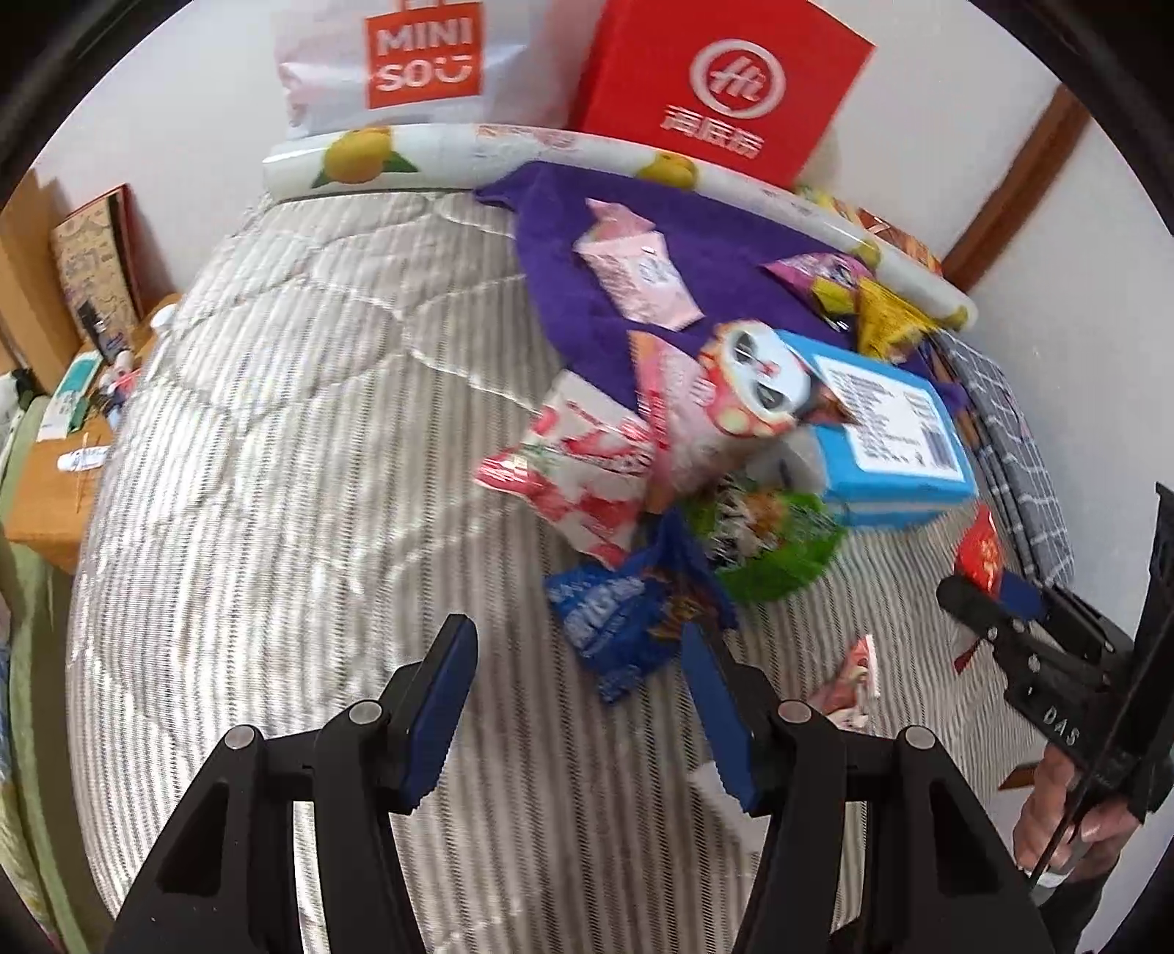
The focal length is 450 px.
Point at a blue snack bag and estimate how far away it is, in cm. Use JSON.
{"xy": [621, 617], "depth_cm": 15.3}
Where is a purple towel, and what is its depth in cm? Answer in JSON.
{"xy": [719, 243], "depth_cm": 32.6}
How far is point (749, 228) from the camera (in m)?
0.33
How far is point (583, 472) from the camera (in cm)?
17.3
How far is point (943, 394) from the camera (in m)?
0.28
